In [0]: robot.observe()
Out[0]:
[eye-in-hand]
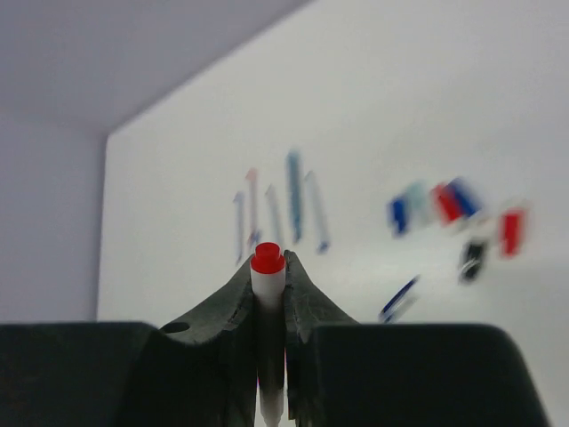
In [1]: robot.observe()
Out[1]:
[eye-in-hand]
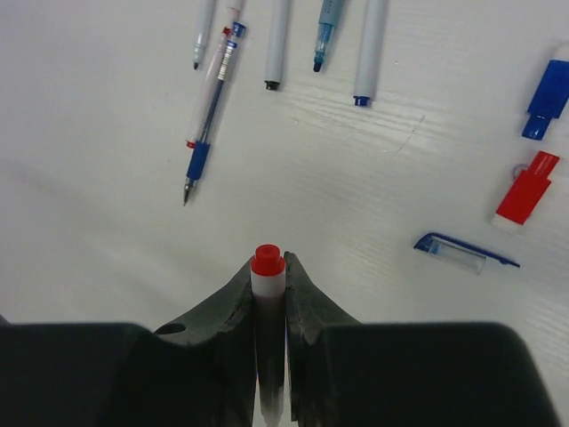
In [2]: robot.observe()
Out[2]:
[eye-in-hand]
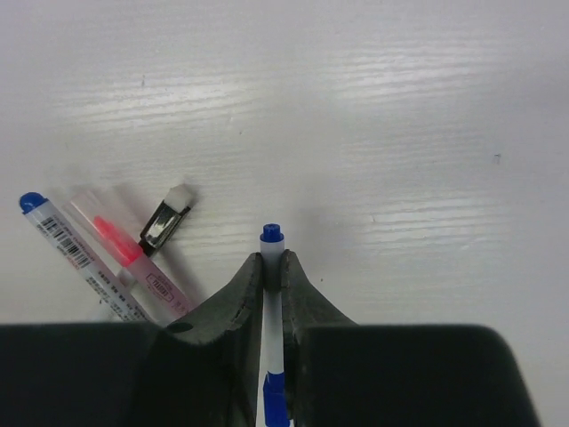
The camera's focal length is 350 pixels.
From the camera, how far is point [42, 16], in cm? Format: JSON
{"estimate_cm": 15.3}
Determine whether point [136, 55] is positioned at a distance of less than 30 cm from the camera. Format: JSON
{"estimate": true}
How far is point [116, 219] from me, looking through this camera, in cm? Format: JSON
{"estimate_cm": 17.8}
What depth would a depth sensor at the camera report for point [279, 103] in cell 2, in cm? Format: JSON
{"estimate_cm": 15.9}
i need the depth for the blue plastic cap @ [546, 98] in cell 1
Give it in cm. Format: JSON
{"estimate_cm": 14.9}
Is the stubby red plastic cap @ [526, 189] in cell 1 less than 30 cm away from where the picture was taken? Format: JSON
{"estimate": true}
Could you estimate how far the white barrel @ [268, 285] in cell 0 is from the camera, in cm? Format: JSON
{"estimate_cm": 10.3}
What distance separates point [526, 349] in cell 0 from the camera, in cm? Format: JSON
{"estimate_cm": 24.5}
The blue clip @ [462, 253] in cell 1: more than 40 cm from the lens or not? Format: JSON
{"estimate": false}
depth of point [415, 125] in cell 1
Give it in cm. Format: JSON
{"estimate_cm": 18.6}
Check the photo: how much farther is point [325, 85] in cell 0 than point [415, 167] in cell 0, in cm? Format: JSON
{"estimate_cm": 7.7}
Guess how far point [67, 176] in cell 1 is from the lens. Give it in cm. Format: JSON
{"estimate_cm": 36.0}
